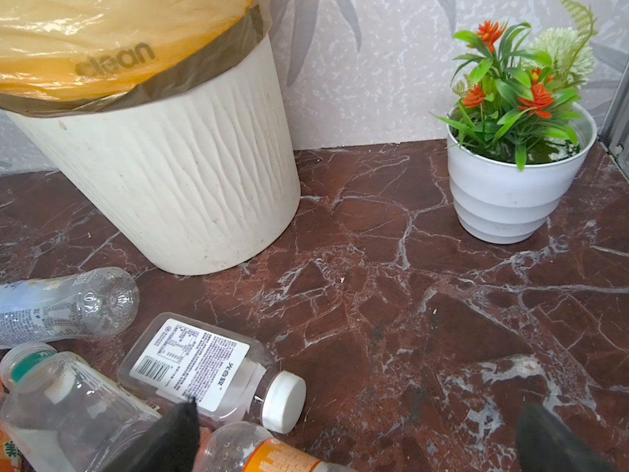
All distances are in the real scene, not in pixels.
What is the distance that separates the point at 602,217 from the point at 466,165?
193mm

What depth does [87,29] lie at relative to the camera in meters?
0.231

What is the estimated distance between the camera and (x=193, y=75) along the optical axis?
0.898ft

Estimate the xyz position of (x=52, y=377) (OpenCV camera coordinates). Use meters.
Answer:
(-0.203, 0.103, 0.300)

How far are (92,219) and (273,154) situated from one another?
327 millimetres

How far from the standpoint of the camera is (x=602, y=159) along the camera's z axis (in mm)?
400

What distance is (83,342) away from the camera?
404 millimetres

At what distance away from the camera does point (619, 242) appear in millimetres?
324

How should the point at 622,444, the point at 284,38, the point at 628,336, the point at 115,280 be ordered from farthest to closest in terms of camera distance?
the point at 284,38, the point at 115,280, the point at 628,336, the point at 622,444

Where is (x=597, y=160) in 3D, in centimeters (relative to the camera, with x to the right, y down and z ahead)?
(36.9, -9.2, 40.3)

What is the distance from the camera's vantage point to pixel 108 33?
0.773 feet

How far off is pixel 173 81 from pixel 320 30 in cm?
26.3

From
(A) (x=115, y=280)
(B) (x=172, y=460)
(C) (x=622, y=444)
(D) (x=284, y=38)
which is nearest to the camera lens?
(B) (x=172, y=460)

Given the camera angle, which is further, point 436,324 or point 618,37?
point 618,37

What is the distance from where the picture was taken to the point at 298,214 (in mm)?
457

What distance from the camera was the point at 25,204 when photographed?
2.005 ft

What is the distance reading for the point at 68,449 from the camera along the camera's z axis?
0.848 ft

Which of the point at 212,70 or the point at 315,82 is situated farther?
the point at 315,82

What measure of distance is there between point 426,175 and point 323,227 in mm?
158

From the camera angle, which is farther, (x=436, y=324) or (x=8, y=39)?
(x=436, y=324)

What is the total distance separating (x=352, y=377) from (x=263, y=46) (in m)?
0.298

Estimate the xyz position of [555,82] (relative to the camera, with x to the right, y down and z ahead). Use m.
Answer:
(0.199, -0.119, 0.258)

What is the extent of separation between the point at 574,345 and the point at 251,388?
274 mm
